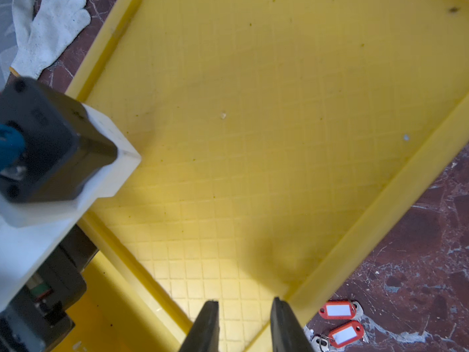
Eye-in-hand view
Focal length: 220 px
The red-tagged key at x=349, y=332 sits 0.291 metres from the gripper's fingertips.
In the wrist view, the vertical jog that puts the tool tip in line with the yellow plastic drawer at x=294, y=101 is 0.072 metres up.
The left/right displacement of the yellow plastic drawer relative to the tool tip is 0.023 metres right.
